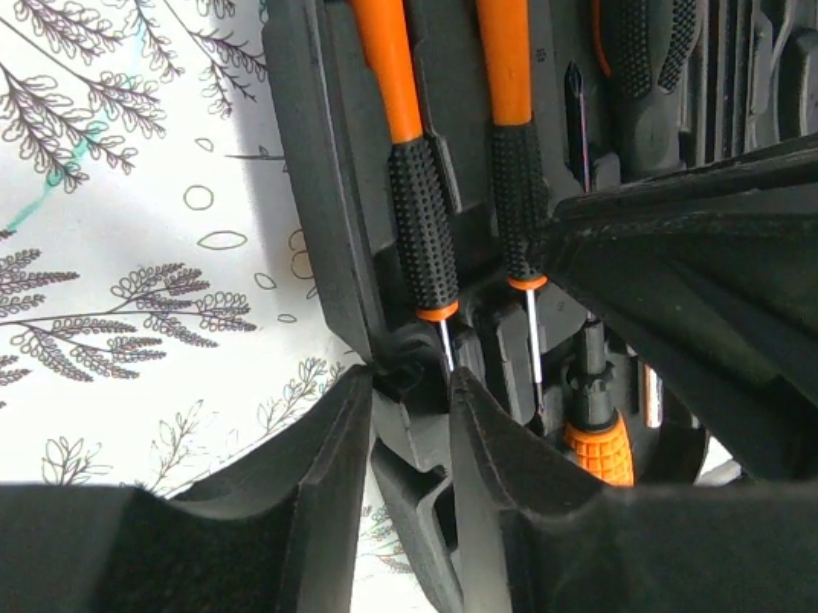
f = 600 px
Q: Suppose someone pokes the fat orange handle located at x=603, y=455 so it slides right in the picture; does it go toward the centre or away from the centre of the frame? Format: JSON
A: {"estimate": "away from the centre"}
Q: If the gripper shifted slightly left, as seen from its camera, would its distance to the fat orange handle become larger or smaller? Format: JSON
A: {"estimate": "larger"}
